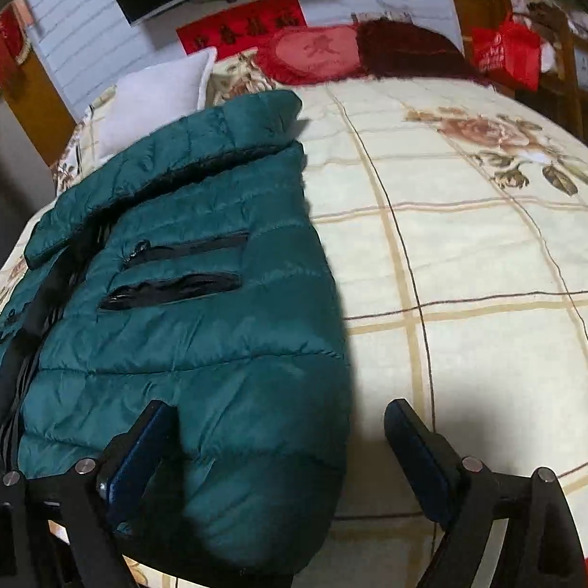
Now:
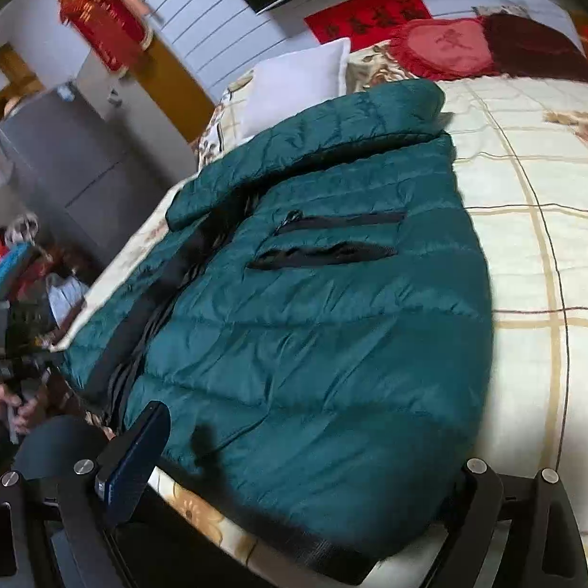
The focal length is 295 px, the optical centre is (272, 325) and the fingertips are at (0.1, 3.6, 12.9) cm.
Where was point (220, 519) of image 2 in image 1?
[136, 564]
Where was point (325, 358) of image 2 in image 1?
[190, 406]
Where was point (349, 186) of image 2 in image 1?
[195, 209]
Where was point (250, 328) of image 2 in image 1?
[112, 377]
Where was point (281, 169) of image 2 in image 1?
[131, 196]
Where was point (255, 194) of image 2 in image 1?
[106, 224]
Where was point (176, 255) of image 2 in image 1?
[36, 298]
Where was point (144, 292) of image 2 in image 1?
[11, 342]
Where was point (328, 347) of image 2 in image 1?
[190, 394]
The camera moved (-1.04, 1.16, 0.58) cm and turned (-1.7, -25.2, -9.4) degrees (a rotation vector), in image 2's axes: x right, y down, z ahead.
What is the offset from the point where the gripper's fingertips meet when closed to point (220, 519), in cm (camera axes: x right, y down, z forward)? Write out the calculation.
In image 1: (136, 564)
Lens distortion: too large to triangulate
Depth ≈ 12.4 cm
Right of the camera ≈ -2.7 cm
Down from the camera ≈ 9.9 cm
Offset = (right, down, depth) - fingertips = (-2.7, 9.9, 12.4) - (0.1, 3.6, 12.9) = (-2.8, 6.3, -0.5) cm
Between the fingers? no
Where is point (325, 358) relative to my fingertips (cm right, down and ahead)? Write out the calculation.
In image 1: (190, 406)
Lens distortion: too large to triangulate
Depth ≈ 11.8 cm
Right of the camera = (x - centre x) × depth / focal length = (325 - 272) × 11.8 / 295 = 2.1 cm
Down from the camera = (y - centre y) × depth / focal length = (358 - 325) × 11.8 / 295 = 1.3 cm
Offset = (right, down, depth) - fingertips = (2.1, 1.3, 11.8) - (0.1, 3.6, 12.9) = (2.0, -2.3, -1.1) cm
Between the fingers? no
